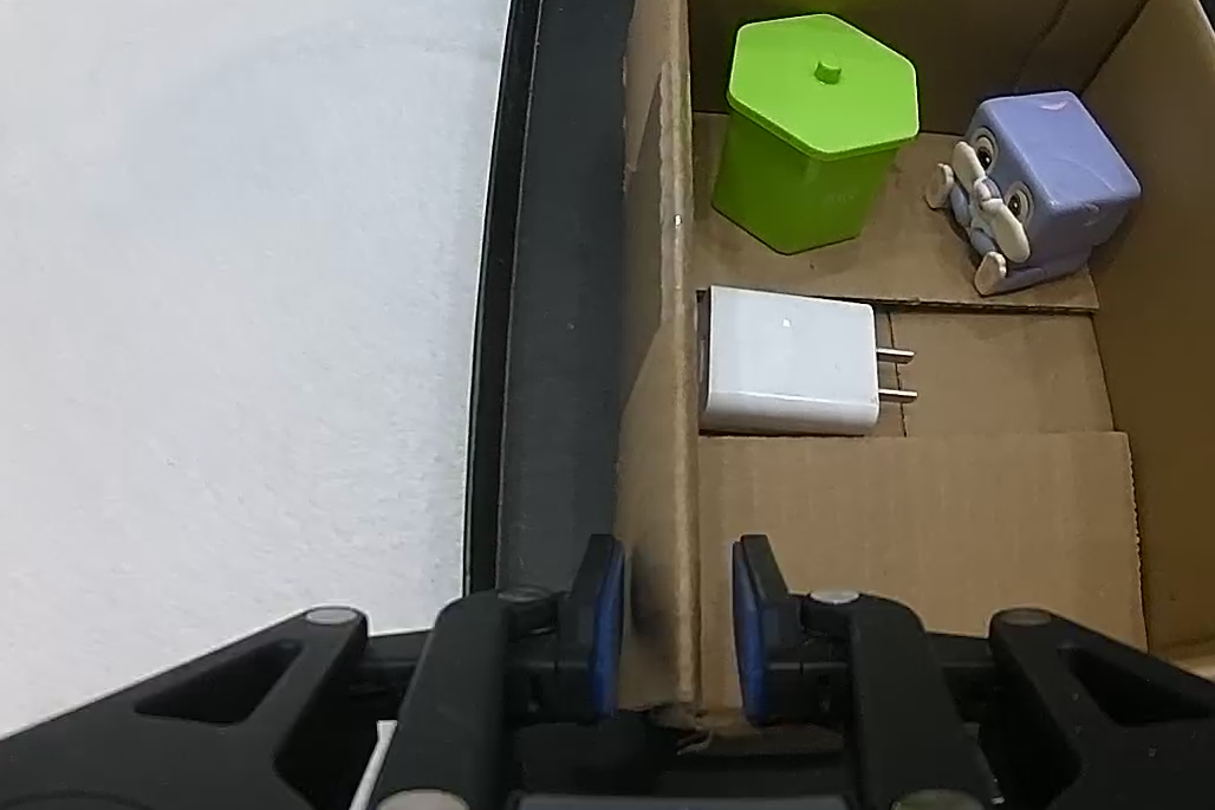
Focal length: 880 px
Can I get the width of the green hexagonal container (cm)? 4.7cm
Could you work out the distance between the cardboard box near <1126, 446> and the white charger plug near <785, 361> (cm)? 11.3cm
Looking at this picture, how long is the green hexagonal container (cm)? 7.1cm
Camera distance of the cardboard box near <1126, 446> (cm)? 24.5cm
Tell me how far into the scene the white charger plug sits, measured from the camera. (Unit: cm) 23.4cm
